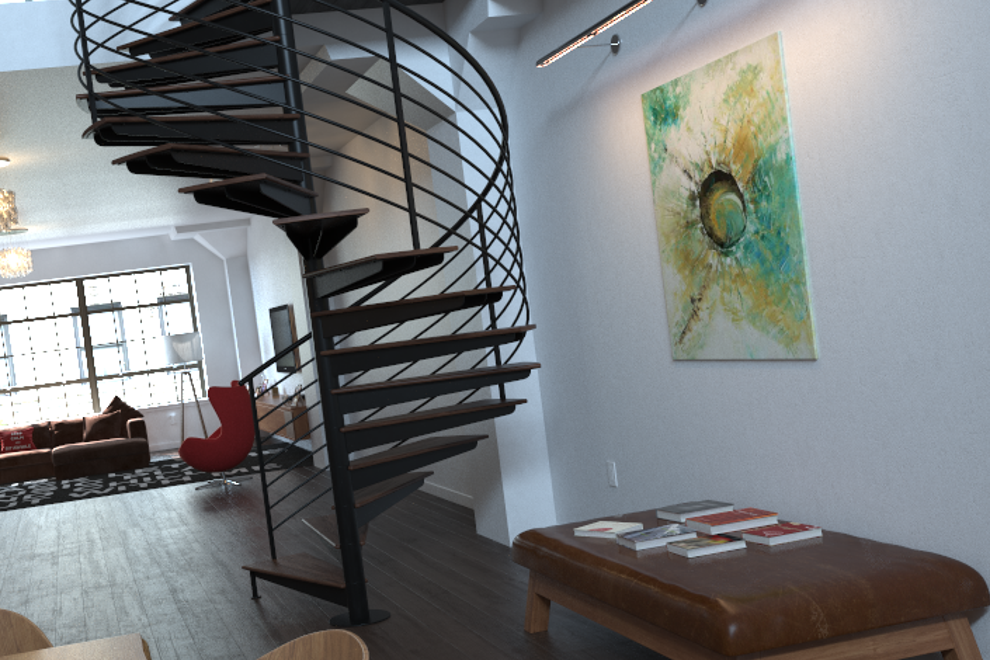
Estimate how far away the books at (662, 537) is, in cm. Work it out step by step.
Endpoints: (620, 545), (691, 529)
True size ≈ 27.6 cm
Size in the image = sqrt((691 - 620)^2 + (545 - 529)^2) = 73 px
Focal length ≈ 1250 px
Distance = focal length * true size / size in the image = 1250 * 27.6 / 73 = 472.6 cm
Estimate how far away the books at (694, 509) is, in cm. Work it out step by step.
Endpoints: (660, 519), (730, 502)
True size ≈ 29.6 cm
Size in the image = sqrt((730 - 660)^2 + (519 - 502)^2) = 72 px
Distance = focal length * true size / size in the image = 1250 * 29.6 / 72 = 513.9 cm
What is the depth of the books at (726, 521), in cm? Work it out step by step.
Endpoints: (689, 526), (777, 514)
True size ≈ 34.1 cm
Size in the image = sqrt((777 - 689)^2 + (526 - 514)^2) = 89 px
Distance = focal length * true size / size in the image = 1250 * 34.1 / 89 = 478.9 cm
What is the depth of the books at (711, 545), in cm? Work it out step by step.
Endpoints: (669, 552), (741, 539)
True size ≈ 26.2 cm
Size in the image = sqrt((741 - 669)^2 + (552 - 539)^2) = 73 px
Distance = focal length * true size / size in the image = 1250 * 26.2 / 73 = 448.6 cm
